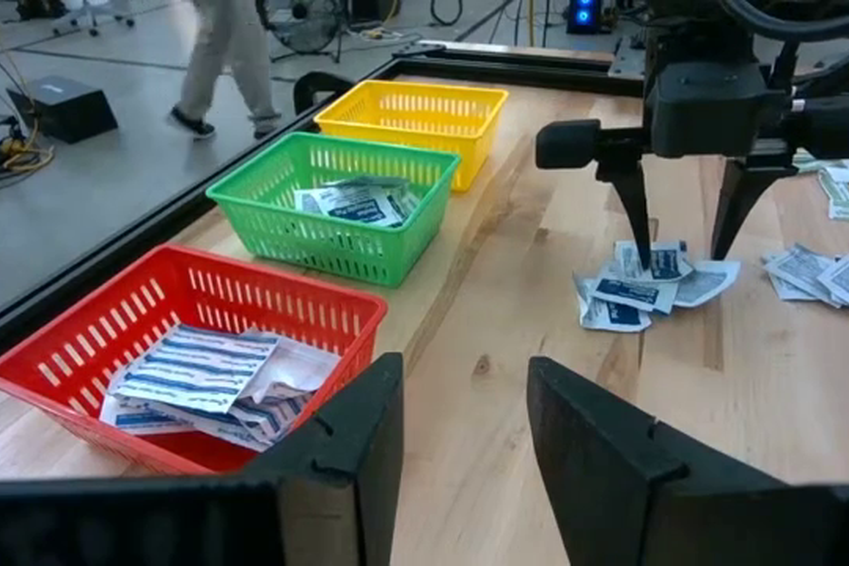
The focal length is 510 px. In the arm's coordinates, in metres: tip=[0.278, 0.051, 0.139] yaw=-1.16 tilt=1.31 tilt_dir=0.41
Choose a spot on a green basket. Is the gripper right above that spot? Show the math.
Green basket: pixel (365, 252)
Where the gripper would land: below the image
Gap right in the image ≈ -0.048 m
Gap up in the image ≈ 0.204 m
Image right, in the arm's axes = (cos(yaw), sin(yaw)) = (cos(-1.16), sin(-1.16)) = (0.399, -0.917)
Image up, in the arm's axes = (-sin(yaw), cos(yaw)) = (0.917, 0.399)
Move = gap right * image right + gap up * image up = -0.048 * (0.399, -0.917) + 0.204 * (0.917, 0.399) = (0.168, 0.125) m
Target = tip + move = (0.278, 0.051) + (0.168, 0.125) = (0.446, 0.176) m
Distance to move = sqrt(0.168^2 + 0.125^2) = 0.209 m
Lined up (within 0.02 m)? 0.209 >= 0.02, so no
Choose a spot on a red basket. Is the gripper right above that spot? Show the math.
Red basket: pixel (191, 288)
Where the gripper would land: below the image
Gap right in the image ≈ -0.151 m
Gap up in the image ≈ 0.170 m
Image right, in the arm's axes = (cos(yaw), sin(yaw)) = (cos(-1.16), sin(-1.16)) = (0.399, -0.917)
Image up, in the arm's axes = (-sin(yaw), cos(yaw)) = (0.917, 0.399)
Move = gap right * image right + gap up * image up = -0.151 * (0.399, -0.917) + 0.170 * (0.917, 0.399) = (0.096, 0.206) m
Target = tip + move = (0.278, 0.051) + (0.096, 0.206) = (0.374, 0.257) m
Distance to move = sqrt(0.096^2 + 0.206^2) = 0.227 m
Lined up (within 0.02 m)? 0.227 >= 0.02, so no
